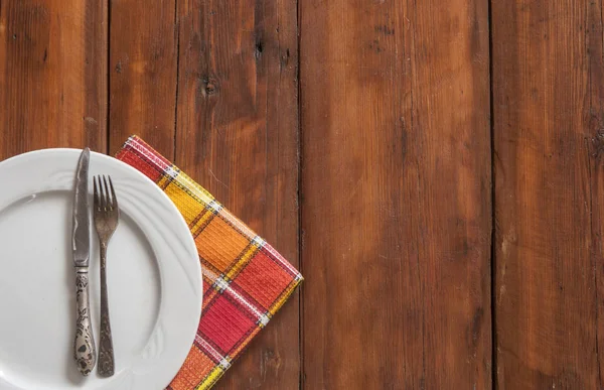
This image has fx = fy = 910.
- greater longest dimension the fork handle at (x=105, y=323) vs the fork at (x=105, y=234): The fork.
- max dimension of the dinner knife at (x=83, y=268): 20.8cm.
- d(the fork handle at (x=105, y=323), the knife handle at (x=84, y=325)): 1.9cm.
